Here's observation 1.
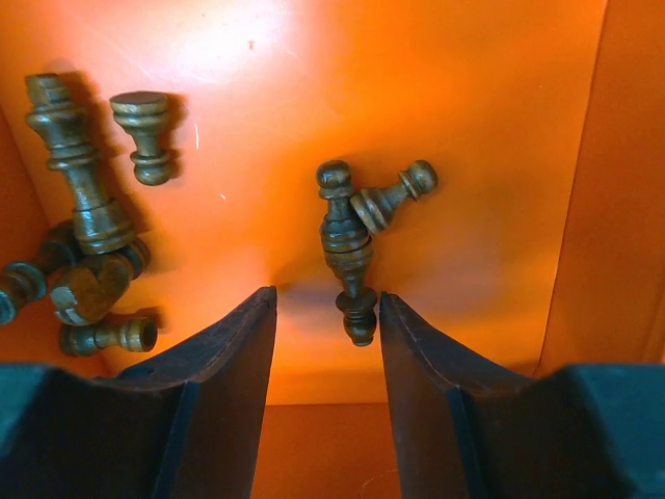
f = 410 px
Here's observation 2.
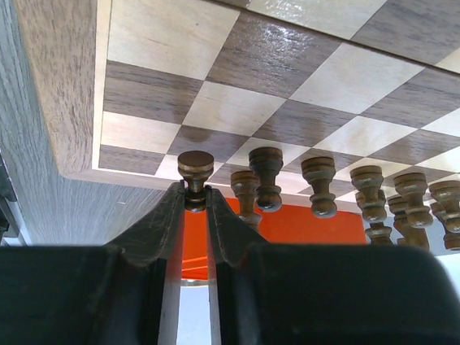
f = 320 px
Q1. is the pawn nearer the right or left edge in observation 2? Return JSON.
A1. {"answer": "right"}

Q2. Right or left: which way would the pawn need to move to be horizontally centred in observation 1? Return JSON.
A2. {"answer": "right"}

